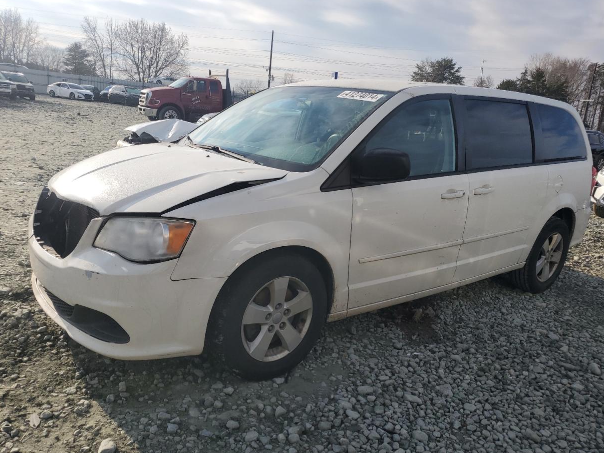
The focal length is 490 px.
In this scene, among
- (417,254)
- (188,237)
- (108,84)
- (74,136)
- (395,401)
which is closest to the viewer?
(188,237)

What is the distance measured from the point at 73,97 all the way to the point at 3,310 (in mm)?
39628

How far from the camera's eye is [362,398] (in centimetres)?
286

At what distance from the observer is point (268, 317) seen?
9.12 feet

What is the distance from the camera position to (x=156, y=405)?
261cm

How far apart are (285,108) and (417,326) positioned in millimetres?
1962

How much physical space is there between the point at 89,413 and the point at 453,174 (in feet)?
9.06

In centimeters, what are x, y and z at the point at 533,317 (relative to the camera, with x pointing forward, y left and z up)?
(429, -202, -79)

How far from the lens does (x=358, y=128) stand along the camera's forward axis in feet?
10.1

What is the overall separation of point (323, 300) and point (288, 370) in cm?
47

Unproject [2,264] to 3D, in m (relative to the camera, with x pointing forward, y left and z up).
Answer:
(4.05, 2.46, -0.31)

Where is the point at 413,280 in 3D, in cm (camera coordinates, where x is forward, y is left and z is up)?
(348, -79, -38)

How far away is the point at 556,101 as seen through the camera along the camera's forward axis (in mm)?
4687

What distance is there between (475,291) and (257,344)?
2741 millimetres

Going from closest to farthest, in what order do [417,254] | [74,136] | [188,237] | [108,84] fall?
[188,237] < [417,254] < [74,136] < [108,84]

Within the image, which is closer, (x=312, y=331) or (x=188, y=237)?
(x=188, y=237)

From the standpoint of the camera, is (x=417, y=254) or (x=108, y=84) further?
(x=108, y=84)

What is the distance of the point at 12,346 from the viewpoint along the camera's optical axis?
116 inches

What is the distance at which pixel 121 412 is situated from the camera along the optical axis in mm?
2515

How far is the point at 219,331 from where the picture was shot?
2.61 metres

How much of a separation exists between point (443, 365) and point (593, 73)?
170 ft

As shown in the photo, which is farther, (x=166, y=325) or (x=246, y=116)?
(x=246, y=116)

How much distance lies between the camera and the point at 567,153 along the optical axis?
4617 mm
